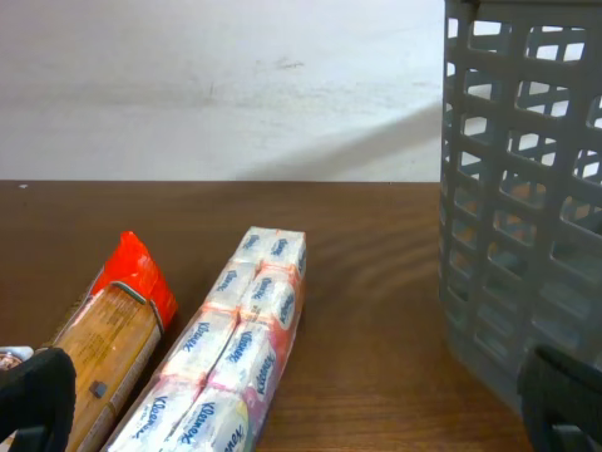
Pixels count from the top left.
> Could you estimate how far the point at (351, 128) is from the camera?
Roughly 59.6 cm
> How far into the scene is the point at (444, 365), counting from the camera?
Roughly 31.7 cm
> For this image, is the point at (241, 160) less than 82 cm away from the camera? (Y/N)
Y
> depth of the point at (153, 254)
Roughly 47.0 cm
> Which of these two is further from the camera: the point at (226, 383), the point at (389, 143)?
The point at (389, 143)
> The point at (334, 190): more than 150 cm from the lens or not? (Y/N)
N
